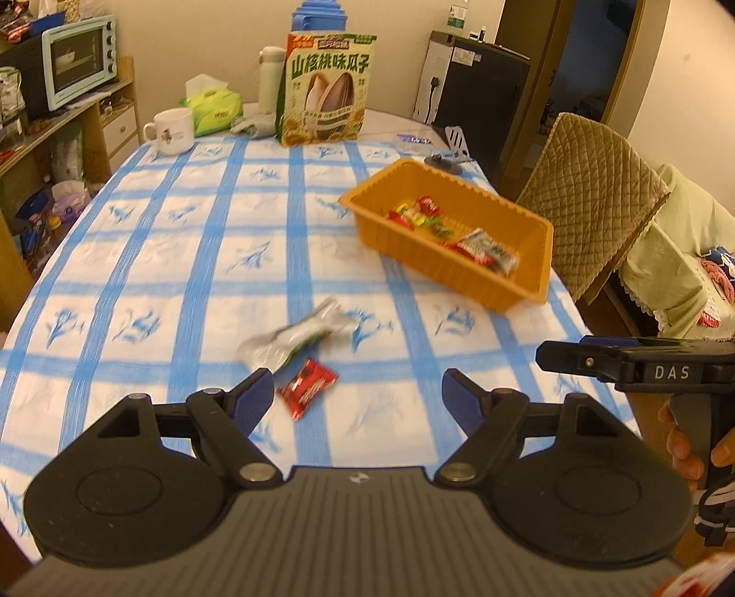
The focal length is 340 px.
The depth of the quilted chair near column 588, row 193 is 31.0 inches.
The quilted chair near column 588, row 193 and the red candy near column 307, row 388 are 36.5 inches apart.
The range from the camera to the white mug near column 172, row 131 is 21.7 inches.
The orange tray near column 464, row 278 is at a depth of 15.7 inches.
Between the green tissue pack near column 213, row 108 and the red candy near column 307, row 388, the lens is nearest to the red candy.
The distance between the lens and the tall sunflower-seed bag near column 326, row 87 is 23.7 inches.
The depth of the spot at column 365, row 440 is 11.0 inches.
